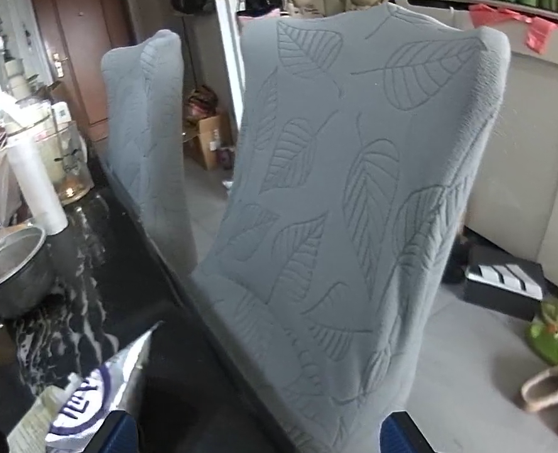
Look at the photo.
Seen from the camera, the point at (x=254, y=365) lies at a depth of 52 centimetres.
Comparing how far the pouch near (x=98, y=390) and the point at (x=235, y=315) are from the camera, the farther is the point at (x=235, y=315).
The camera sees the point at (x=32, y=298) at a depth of 29 centimetres.
